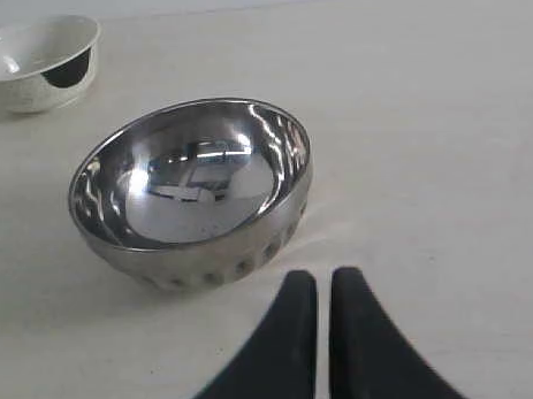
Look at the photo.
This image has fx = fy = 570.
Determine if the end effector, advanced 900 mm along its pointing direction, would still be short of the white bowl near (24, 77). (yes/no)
no
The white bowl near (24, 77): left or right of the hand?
left
